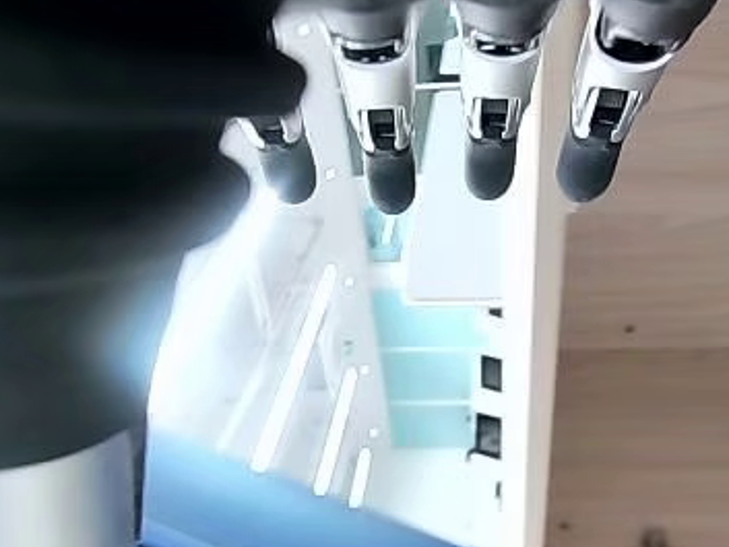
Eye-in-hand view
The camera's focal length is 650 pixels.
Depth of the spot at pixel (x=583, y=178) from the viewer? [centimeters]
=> 18.4 centimeters
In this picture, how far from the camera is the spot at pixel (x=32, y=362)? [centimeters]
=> 6.5 centimeters
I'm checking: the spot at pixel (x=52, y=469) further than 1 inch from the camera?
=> yes
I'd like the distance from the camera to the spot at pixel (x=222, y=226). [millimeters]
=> 75 millimeters
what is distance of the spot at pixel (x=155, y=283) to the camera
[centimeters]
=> 7.1 centimeters
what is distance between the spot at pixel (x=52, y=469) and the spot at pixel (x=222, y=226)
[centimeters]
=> 3.4 centimeters
